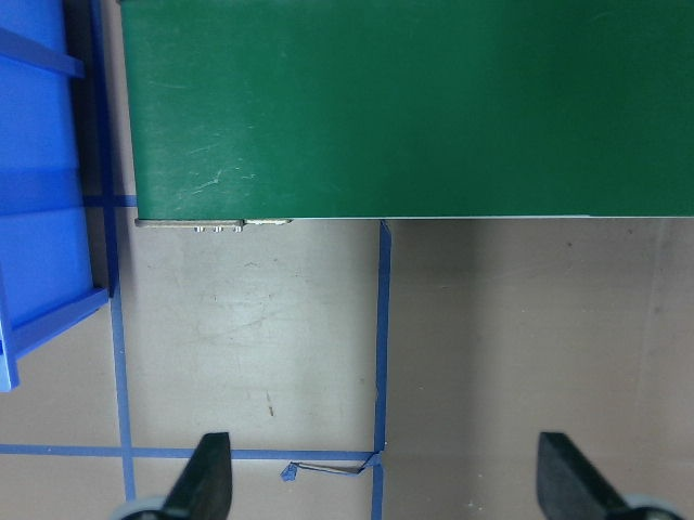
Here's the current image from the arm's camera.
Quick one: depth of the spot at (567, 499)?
12.5 cm
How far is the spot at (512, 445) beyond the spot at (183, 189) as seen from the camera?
11.4 cm
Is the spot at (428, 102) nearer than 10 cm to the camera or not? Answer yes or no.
no
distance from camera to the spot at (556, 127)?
35.2 cm
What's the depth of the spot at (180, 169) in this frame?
35.7 cm
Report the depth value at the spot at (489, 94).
34.8 cm
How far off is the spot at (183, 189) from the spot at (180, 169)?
1.4 cm
